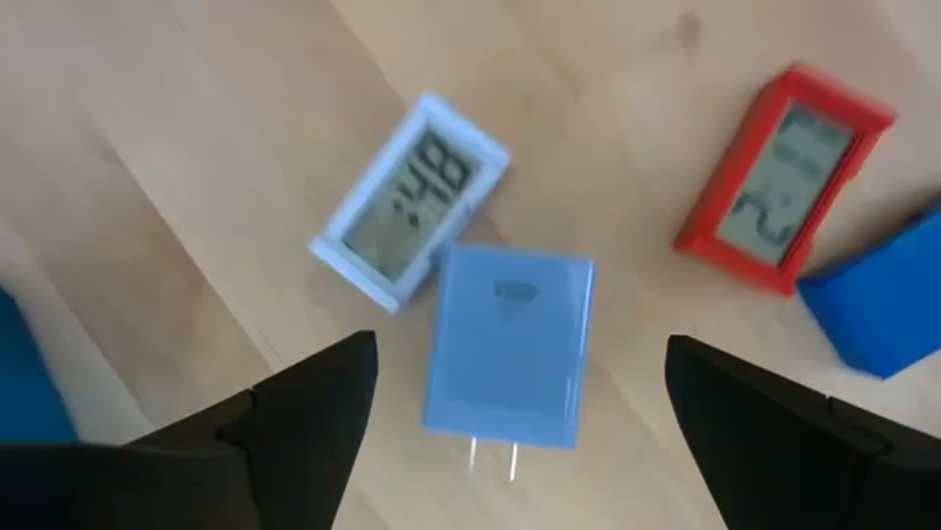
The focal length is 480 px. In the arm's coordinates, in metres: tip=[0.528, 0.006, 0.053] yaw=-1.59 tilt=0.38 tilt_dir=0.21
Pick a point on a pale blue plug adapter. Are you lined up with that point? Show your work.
Pale blue plug adapter: at (506, 343)
Spot straight below the gripper: (519, 339)
Error right in the image ≈ -0.004 m
Error up in the image ≈ -0.002 m
Image right, in the arm's axes = (cos(yaw), sin(yaw)) = (cos(-1.59), sin(-1.59)) = (-0.019, -1.000)
Image up, in the arm's axes = (-sin(yaw), cos(yaw)) = (1.000, -0.019)
Move = error right * image right + error up * image up = -0.004 * (-0.019, -1.000) + (-0.002) * (1.000, -0.019) = (-0.002, 0.004) m
Goal = tip + move = (0.528, 0.006) + (-0.002, 0.004) = (0.526, 0.010) m
Length of the move = sqrt((-0.002)^2 + 0.004^2) = 0.004 m
Lined up (within 0.02 m)? 0.004 < 0.02, so yes
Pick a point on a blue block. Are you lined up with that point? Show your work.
Blue block: at (878, 295)
Spot straight below the gripper: (519, 339)
Error right in the image ≈ 0.107 m
Error up in the image ≈ 0.011 m
Image right, in the arm's axes = (cos(yaw), sin(yaw)) = (cos(-1.59), sin(-1.59)) = (-0.019, -1.000)
Image up, in the arm's axes = (-sin(yaw), cos(yaw)) = (1.000, -0.019)
Move = error right * image right + error up * image up = 0.107 * (-0.019, -1.000) + 0.011 * (1.000, -0.019) = (0.009, -0.107) m
Goal = tip + move = (0.528, 0.006) + (0.009, -0.107) = (0.537, -0.101) m
Length of the move = sqrt(0.009^2 + (-0.107)^2) = 0.107 m
Lined up (within 0.02 m)? 0.107 >= 0.02, so no
